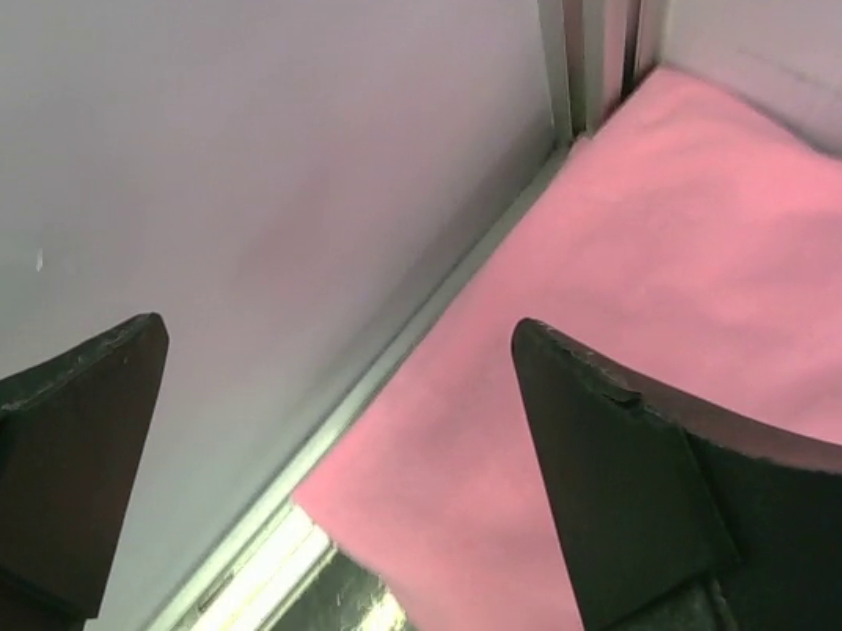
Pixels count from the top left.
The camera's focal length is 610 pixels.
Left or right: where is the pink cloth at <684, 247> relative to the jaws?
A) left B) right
B)
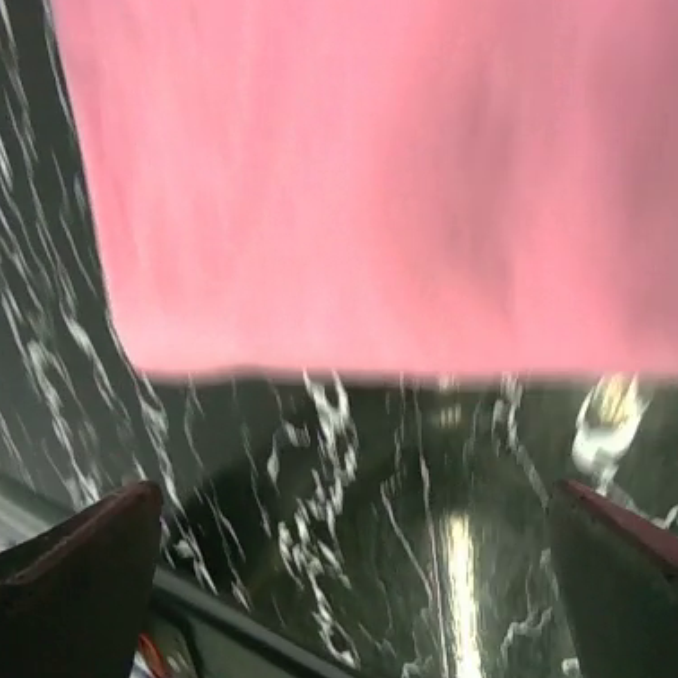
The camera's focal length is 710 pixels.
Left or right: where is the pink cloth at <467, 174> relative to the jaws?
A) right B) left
A)
